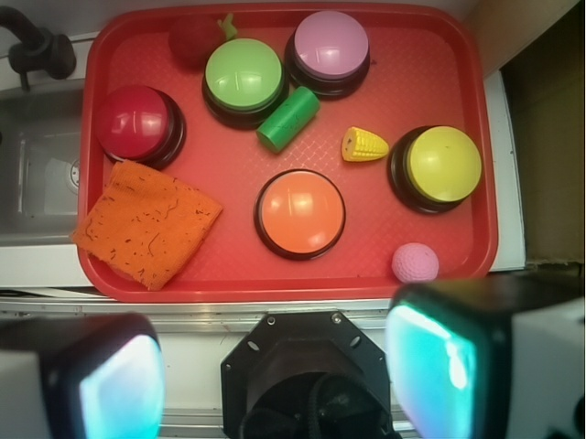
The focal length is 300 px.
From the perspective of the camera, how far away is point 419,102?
1.023 ft

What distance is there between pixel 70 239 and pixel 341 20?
1.090 ft

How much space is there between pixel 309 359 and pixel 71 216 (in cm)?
27.3

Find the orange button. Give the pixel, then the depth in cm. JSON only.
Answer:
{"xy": [300, 210], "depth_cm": 26.8}

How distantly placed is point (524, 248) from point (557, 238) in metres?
0.04

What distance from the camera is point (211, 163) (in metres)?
0.31

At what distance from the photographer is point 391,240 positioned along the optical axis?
0.30m

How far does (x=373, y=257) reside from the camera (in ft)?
0.99

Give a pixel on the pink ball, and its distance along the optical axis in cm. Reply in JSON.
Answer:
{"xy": [416, 262], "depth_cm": 26.2}

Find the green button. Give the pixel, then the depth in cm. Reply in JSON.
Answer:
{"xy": [244, 77], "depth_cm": 27.3}

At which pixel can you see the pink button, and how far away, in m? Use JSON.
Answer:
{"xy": [330, 45], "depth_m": 0.277}

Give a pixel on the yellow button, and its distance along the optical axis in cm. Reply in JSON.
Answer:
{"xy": [441, 165], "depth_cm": 26.9}

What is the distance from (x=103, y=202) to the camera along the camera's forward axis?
0.927ft

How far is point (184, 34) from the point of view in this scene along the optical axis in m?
0.29

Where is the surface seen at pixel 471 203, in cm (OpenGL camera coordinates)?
(20.3, 2.1, -30.8)

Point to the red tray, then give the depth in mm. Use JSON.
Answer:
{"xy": [439, 111], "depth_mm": 312}

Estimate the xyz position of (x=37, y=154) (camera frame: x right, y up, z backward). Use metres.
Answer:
(-0.259, 0.075, -0.306)

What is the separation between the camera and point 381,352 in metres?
0.27

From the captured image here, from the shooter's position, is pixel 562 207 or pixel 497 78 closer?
pixel 562 207

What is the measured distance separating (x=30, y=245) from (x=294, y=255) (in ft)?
0.91

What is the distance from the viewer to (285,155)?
30.7 cm
